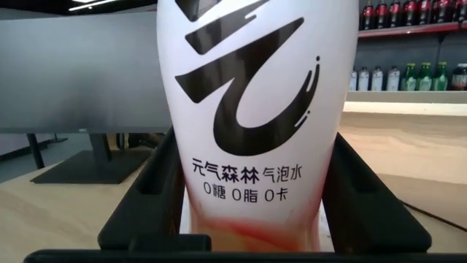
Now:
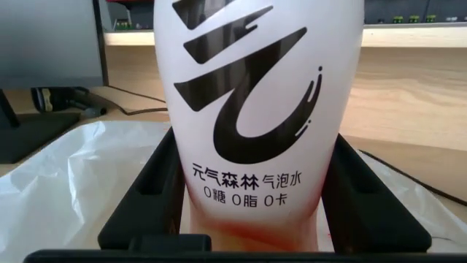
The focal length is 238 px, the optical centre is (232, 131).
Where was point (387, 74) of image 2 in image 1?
[377, 126]
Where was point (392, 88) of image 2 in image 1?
[383, 135]
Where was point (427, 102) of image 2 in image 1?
[410, 145]
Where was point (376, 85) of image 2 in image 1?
[371, 133]
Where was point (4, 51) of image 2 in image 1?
[116, 110]
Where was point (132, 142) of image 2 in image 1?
hidden
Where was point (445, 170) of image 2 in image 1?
[426, 195]
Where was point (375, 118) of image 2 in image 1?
[373, 157]
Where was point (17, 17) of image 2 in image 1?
[128, 89]
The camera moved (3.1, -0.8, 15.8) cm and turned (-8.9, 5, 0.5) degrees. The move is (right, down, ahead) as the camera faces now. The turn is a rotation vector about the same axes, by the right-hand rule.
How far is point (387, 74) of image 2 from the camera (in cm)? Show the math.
In image 1: (377, 126)
Lens distortion: small
Corrected for the turn = (377, 126) rotated by (8.9, -5, -0.5) degrees = (352, 89)
Parallax in x = 352 - 387 = -35 px
Pixels from centre = 352 - 232 = 120 px
Depth = (focal length * move right - pixels from centre * move ahead) / parallax = (238 * 3.1 - 120 * 15.8) / (-35) = (737.8 - 1896) / (-35) = -1158.2 / (-35) = 33.1 cm
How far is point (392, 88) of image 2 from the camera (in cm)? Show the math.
In image 1: (383, 135)
Lens distortion: small
Corrected for the turn = (383, 135) rotated by (8.9, -5, -0.5) degrees = (356, 97)
Parallax in x = 356 - 392 = -36 px
Pixels from centre = 356 - 232 = 124 px
Depth = (focal length * move right - pixels from centre * move ahead) / parallax = (238 * 3.1 - 124 * 15.8) / (-36) = (737.8 - 1959.2) / (-36) = -1221.4 / (-36) = 33.9 cm
